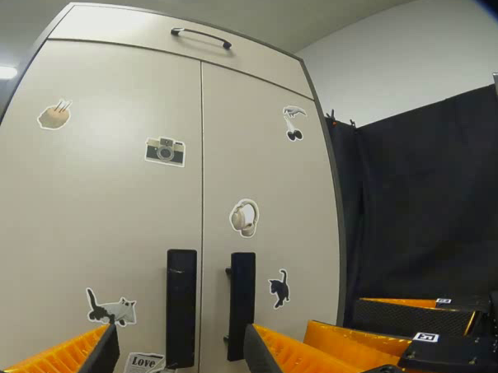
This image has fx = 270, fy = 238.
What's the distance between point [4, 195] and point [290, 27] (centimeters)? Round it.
206 centimeters
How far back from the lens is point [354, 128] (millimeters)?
1326 millimeters
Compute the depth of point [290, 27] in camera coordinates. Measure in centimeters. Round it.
162 centimeters
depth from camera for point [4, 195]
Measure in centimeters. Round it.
17 centimeters
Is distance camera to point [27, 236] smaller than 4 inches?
nope
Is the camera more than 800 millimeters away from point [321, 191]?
nope
